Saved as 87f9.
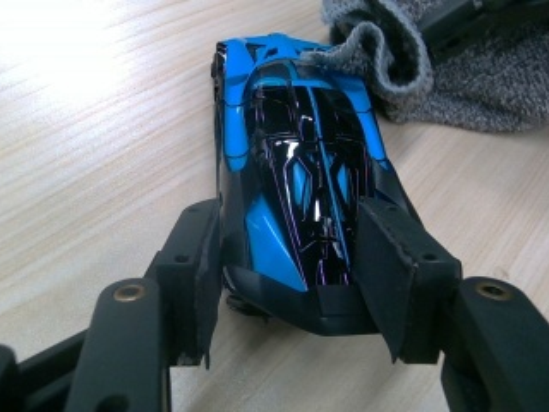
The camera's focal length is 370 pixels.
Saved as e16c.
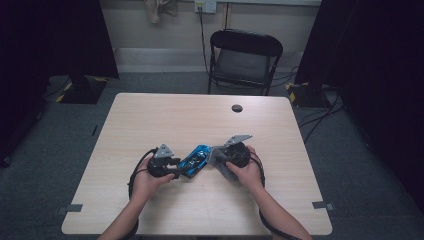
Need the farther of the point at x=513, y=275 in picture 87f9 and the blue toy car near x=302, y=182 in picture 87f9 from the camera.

the point at x=513, y=275 in picture 87f9

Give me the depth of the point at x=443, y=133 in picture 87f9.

approximately 19.1 cm

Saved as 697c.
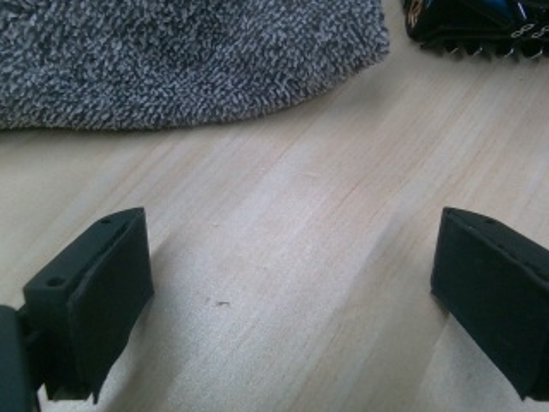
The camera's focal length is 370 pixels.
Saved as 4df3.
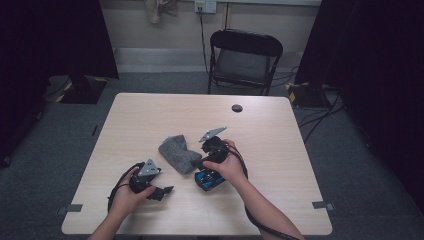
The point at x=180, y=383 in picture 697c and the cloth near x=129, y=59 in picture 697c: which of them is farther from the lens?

the cloth near x=129, y=59 in picture 697c

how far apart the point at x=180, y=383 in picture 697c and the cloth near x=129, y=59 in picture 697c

approximately 9.9 cm

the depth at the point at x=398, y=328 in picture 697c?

approximately 10.0 cm

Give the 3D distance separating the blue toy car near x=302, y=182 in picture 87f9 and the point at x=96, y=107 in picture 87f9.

approximately 11.5 cm

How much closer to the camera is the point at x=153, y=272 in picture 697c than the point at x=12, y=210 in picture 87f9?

2.8 cm

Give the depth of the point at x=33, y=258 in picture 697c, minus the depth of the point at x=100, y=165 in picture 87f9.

-4.5 cm

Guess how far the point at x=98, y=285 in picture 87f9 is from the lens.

approximately 12.2 cm

